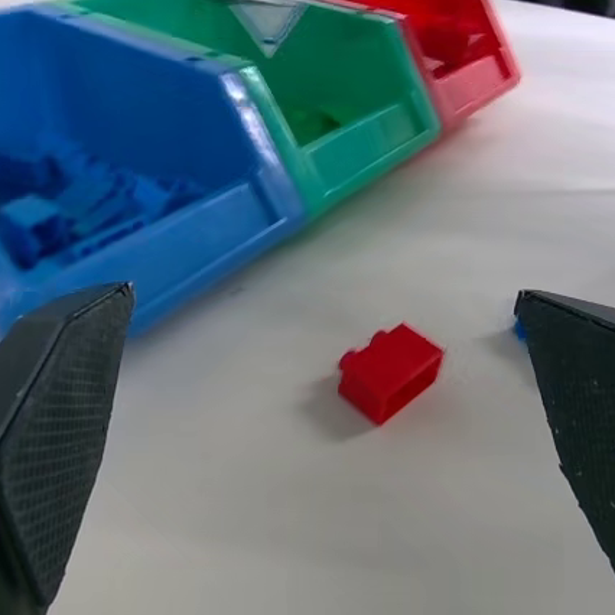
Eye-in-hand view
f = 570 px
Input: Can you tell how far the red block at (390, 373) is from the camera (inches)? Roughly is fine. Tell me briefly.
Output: Seen from the camera, the red block at (390, 373) lies at a depth of 8 inches.
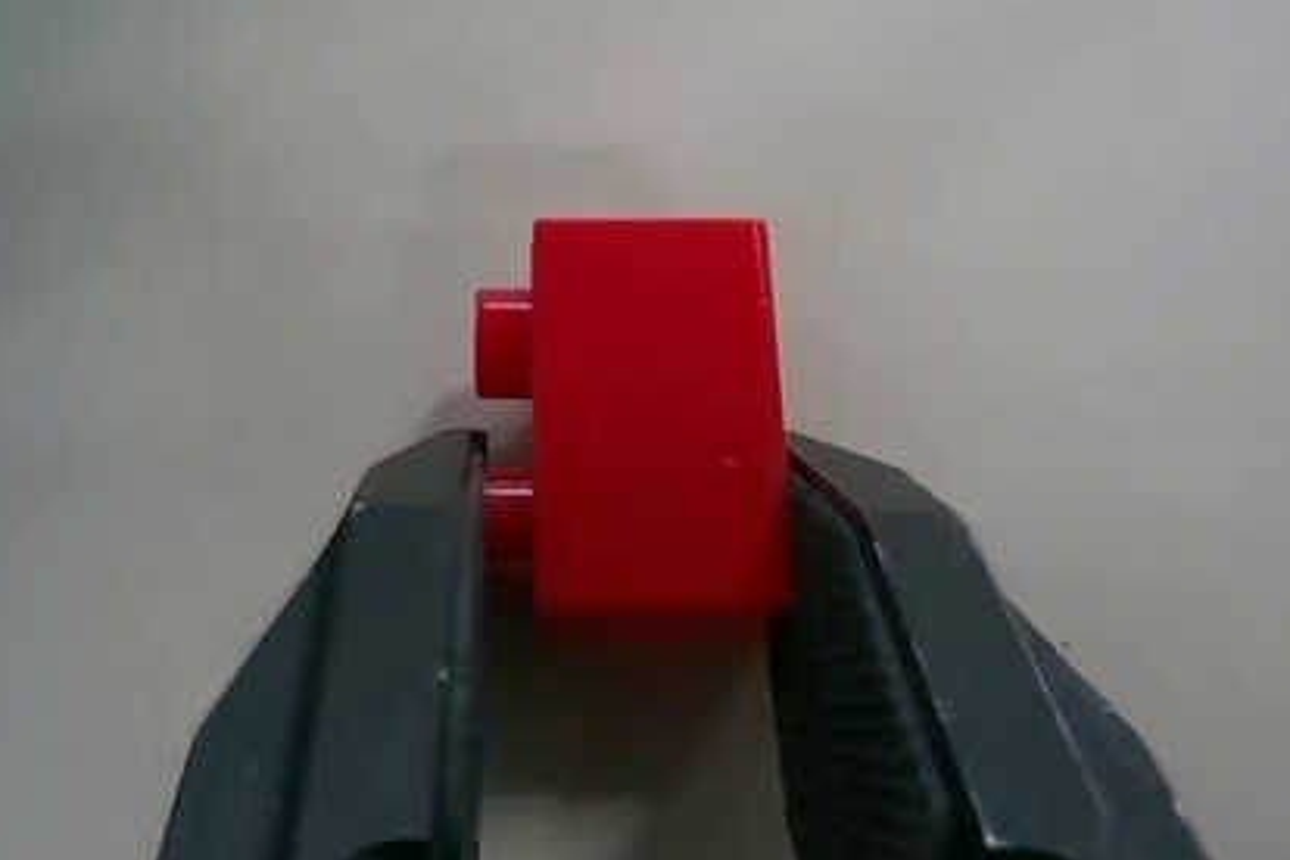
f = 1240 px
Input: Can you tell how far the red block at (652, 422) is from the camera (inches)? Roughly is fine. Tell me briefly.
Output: Seen from the camera, the red block at (652, 422) lies at a depth of 3 inches.
